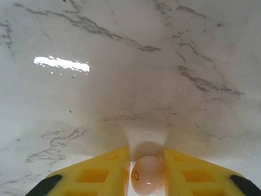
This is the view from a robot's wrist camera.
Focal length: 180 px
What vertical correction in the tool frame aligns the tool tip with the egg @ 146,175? 1 millimeter down
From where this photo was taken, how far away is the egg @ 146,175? 84 millimeters
